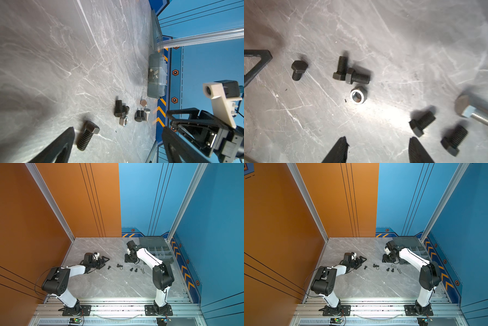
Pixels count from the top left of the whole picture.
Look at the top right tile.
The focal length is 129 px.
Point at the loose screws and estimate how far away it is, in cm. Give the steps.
Position in the image: (421, 124)
Opposite edges: (412, 130), (433, 115)
Span in pixels = √((433 − 412)² + (130 − 115)²) = 26 px
Actual span ≈ 3.4 cm
Depth = focal length × actual span ÷ span in pixels = 129 × 3.4 ÷ 26 = 16.9 cm
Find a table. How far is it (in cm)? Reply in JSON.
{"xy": [396, 17], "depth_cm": 17.3}
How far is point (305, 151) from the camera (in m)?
0.28
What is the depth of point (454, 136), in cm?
16.6
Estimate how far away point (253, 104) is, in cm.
30.1
